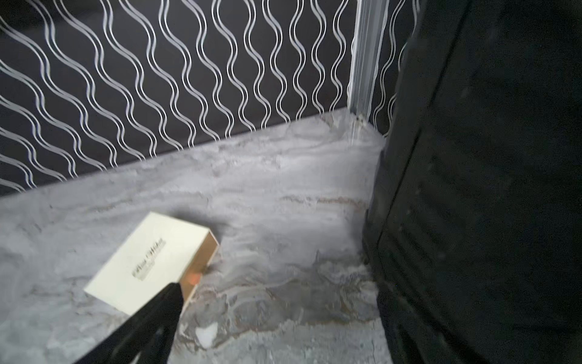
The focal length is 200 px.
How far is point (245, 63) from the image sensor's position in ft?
1.243

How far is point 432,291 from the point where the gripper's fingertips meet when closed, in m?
0.088

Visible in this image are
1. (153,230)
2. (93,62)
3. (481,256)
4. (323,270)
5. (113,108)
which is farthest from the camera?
(113,108)

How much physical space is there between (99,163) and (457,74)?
0.558 m

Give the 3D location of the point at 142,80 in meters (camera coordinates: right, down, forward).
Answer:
(-0.245, -0.159, 0.356)

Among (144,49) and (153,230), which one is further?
(144,49)

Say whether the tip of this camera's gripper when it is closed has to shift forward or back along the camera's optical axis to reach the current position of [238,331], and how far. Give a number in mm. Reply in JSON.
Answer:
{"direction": "forward", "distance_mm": 99}

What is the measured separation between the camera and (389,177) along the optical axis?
0.412 ft

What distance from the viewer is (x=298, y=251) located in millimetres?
239

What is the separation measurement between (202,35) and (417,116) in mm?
371

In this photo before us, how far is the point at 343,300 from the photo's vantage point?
200 millimetres

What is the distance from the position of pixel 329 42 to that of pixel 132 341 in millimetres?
458

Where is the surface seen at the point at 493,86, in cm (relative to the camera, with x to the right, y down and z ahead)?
(6.6, -2.7, 6.3)

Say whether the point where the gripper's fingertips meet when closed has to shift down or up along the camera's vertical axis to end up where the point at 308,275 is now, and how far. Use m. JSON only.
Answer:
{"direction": "down", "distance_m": 0.048}

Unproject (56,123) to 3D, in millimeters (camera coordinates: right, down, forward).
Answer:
(-402, -91, 362)

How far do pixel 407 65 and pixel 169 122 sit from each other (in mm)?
422

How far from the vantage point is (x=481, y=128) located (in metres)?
0.069

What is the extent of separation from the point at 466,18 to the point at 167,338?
0.148 meters

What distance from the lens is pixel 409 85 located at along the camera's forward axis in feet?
0.306

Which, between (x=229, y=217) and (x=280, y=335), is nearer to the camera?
(x=280, y=335)

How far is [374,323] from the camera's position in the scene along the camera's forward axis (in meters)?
0.185

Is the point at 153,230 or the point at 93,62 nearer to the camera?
the point at 153,230

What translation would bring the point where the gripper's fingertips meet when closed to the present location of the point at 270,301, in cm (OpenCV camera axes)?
(-1.3, 6.6, 11.3)

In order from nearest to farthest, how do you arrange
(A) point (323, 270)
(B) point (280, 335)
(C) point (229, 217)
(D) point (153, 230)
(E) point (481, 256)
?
(E) point (481, 256) → (B) point (280, 335) → (A) point (323, 270) → (D) point (153, 230) → (C) point (229, 217)

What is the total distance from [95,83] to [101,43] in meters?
0.063

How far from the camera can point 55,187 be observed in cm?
38.1

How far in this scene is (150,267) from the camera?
21.1 centimetres
